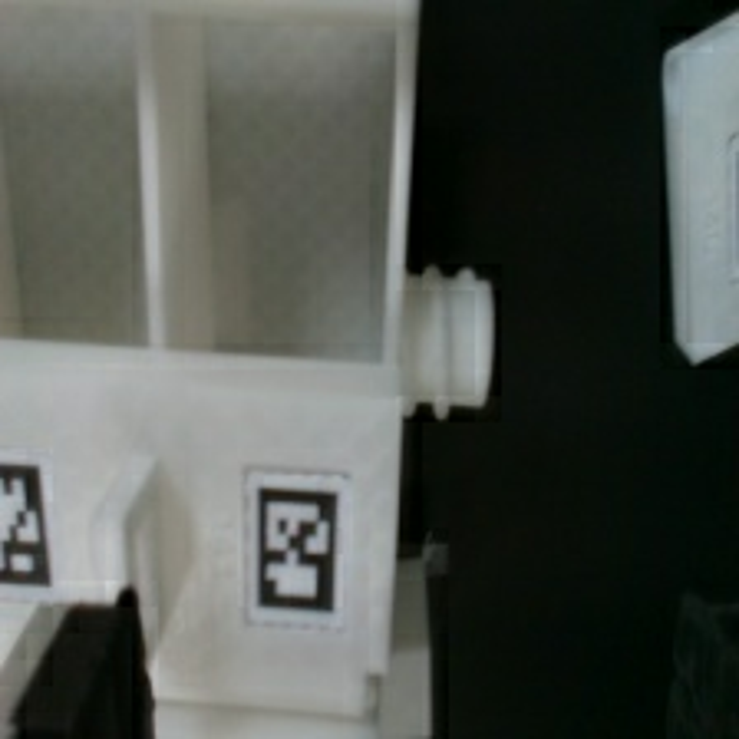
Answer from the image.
Between the partition at column 156, row 166 and the spot at pixel column 526, row 127, the nearer to the camera turns out to be the partition at column 156, row 166.
A string stretched from the short round stub at column 453, row 338 to the spot at pixel column 348, row 321 would measure 5.1cm.
In camera coordinates, the short round stub at column 453, row 338 has a depth of 13.6cm.
The distance from the camera to the spot at pixel column 90, row 519 is 13.1cm.
The camera sees the spot at pixel column 546, row 638 at a depth of 20.4cm.
